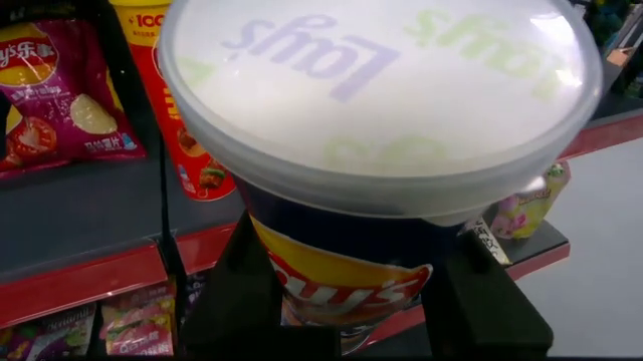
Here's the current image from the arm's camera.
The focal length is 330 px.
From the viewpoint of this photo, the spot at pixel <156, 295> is 0.696 meters away.
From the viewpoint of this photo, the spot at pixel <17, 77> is 0.356 meters away.
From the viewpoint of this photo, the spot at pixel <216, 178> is 0.342 meters away.
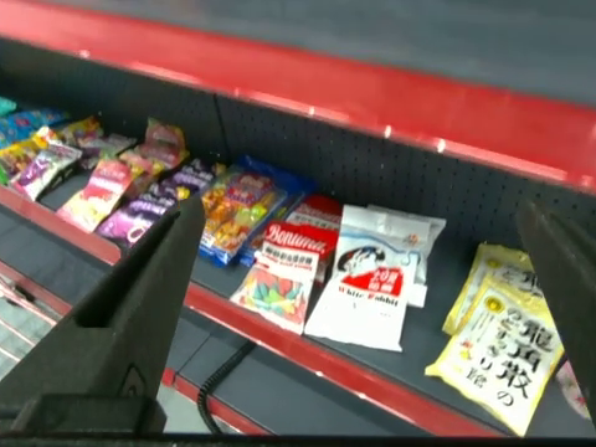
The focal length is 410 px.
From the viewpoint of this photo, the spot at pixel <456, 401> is 0.492 meters away.
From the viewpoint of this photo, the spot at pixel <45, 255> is 1.314 meters away.
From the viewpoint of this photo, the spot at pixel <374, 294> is 0.579 meters away.
